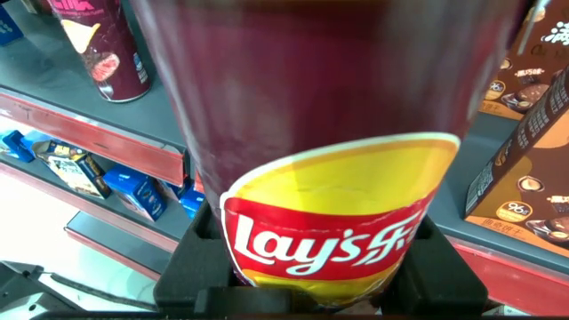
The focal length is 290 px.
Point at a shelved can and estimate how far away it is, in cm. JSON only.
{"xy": [97, 45], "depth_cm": 31.2}
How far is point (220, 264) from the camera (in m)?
0.08
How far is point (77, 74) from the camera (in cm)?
41.6
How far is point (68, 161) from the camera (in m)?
0.65
